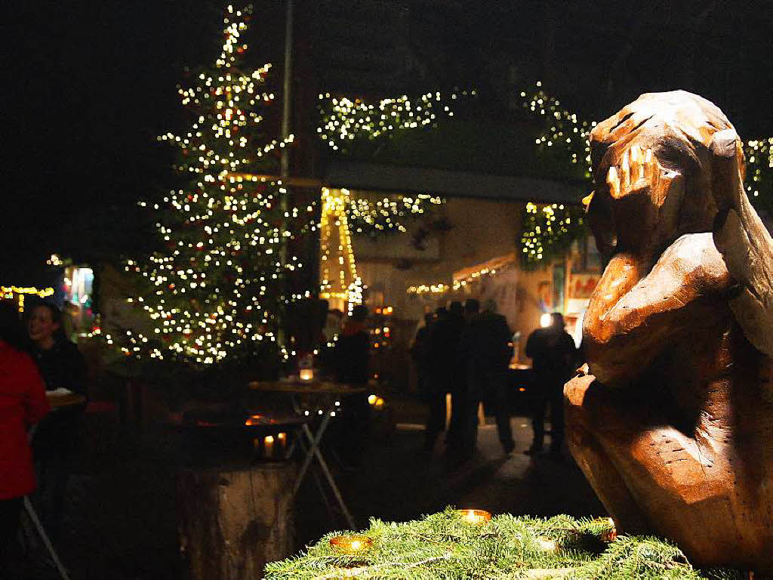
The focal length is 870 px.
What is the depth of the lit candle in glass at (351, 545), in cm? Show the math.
Edges: (329, 544), (373, 544)
Actual size ≈ 11.5 cm
Size in pixels = 373 − 329 = 44 px
Depth = focal length × actual size ÷ size in pixels = 870 × 11.5 ÷ 44 = 227.4 cm
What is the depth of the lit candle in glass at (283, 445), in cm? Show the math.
Edges: (282, 431), (283, 456)
Actual size ≈ 22.4 cm
Size in pixels = √((283 − 282)² + (456 − 431)²) = 25 px
Depth = focal length × actual size ÷ size in pixels = 870 × 22.4 ÷ 25 = 779.5 cm
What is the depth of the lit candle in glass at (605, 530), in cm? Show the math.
Edges: (607, 517), (607, 542)
Actual size ≈ 6.9 cm
Size in pixels = 542 − 517 = 25 px
Depth = focal length × actual size ÷ size in pixels = 870 × 6.9 ÷ 25 = 240.1 cm
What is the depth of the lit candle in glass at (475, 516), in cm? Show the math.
Edges: (459, 515), (491, 516)
Actual size ≈ 9.6 cm
Size in pixels = √((491 − 459)² + (516 − 515)²) = 32 px
Depth = focal length × actual size ÷ size in pixels = 870 × 9.6 ÷ 32 = 261.0 cm
